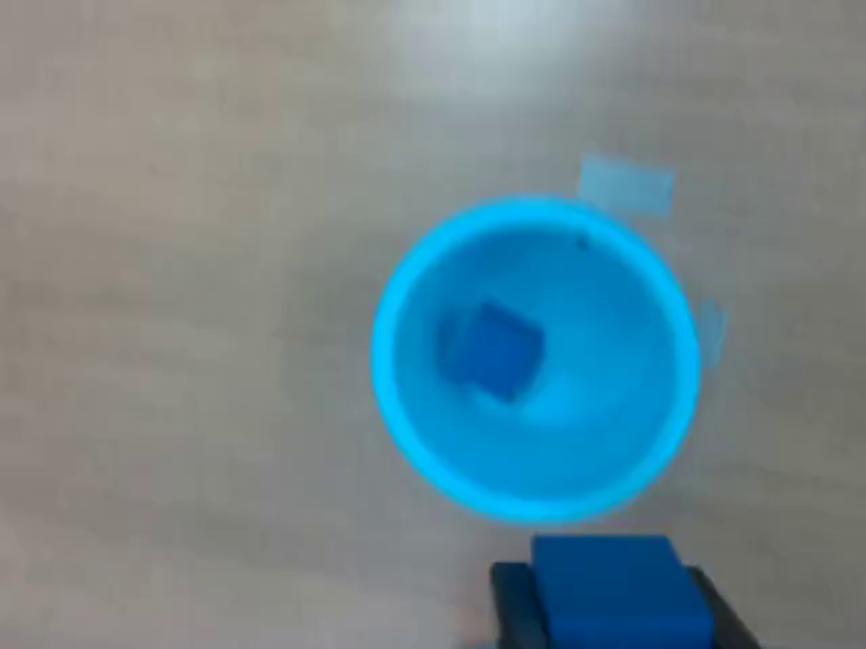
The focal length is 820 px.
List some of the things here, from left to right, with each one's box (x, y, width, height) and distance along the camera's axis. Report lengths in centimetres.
blue bowl: [371, 197, 330, 326]; 29.8 cm
light blue tape: [578, 154, 97, 64]; 30.6 cm
light blue tape: [696, 300, 32, 69]; 31.0 cm

